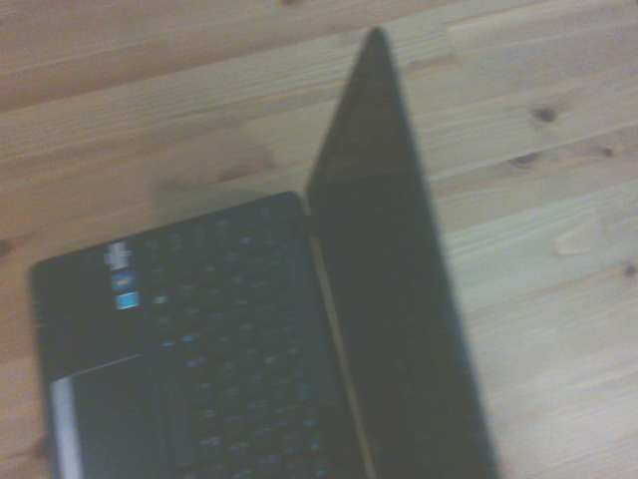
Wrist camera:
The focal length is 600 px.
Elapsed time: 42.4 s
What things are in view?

An open black laptop with stickers by its keyboard, on a wooden surface.

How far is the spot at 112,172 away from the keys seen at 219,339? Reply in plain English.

About 6.3 inches.

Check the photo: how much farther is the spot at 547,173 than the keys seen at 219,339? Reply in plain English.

Something like 2.9 inches.

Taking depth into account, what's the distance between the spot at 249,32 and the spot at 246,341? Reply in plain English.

I'd say 10.4 inches.

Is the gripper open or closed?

No gripper is visible in this photo, so I can't tell.

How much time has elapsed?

42.4 s

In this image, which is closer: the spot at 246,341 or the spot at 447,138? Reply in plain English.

That's the spot at 246,341.

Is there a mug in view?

No, there isn't.

